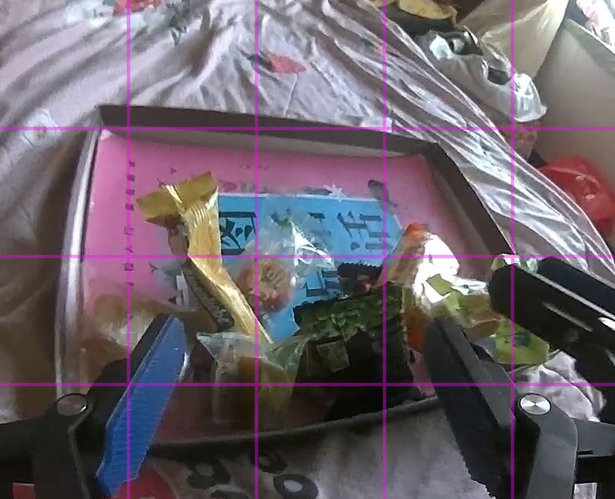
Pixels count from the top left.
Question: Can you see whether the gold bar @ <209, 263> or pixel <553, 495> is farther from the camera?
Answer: gold bar @ <209, 263>

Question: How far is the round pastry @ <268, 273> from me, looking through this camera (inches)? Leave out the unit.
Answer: 8.3

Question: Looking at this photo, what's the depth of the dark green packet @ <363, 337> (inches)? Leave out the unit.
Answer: 7.2

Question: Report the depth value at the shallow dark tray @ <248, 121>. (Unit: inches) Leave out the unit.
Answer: 12.1

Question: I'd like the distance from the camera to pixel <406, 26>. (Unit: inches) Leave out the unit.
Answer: 57.9

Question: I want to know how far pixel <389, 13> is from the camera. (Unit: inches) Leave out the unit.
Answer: 55.7

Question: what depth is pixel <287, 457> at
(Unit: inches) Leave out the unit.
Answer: 7.1

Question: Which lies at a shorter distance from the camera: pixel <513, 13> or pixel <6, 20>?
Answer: pixel <6, 20>

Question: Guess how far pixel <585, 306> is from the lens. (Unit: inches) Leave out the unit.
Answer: 4.6

